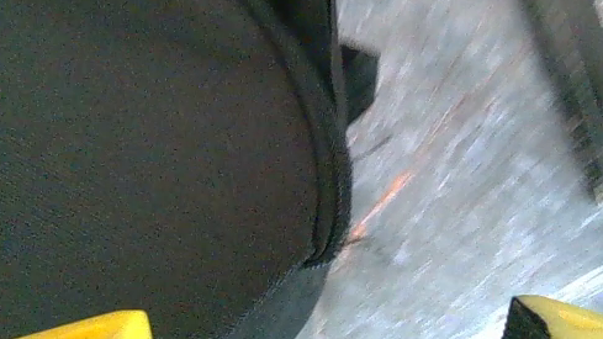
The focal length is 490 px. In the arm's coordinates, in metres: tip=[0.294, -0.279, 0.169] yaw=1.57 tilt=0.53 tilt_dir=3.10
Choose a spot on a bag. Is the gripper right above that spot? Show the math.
Bag: pixel (117, 93)
Where the gripper would land: (323, 232)
Error right in the picture ≈ -0.063 m
Error up in the picture ≈ 0.055 m
Picture right, in the arm's axes = (cos(yaw), sin(yaw)) = (cos(1.57), sin(1.57)) = (0.001, 1.000)
Picture up, in the arm's axes = (-sin(yaw), cos(yaw)) = (-1.000, 0.001)
Move = error right × picture right + error up × picture up = -0.063 × (0.001, 1.000) + 0.055 × (-1.000, 0.001) = (-0.055, -0.063) m
New position = tip + move = (0.294, -0.279) + (-0.055, -0.063) = (0.239, -0.342) m
Length of the move = √((-0.055)² + (-0.063)²) = 0.084 m
Lined up (within 0.02 m)? 0.084 ≥ 0.02, so no
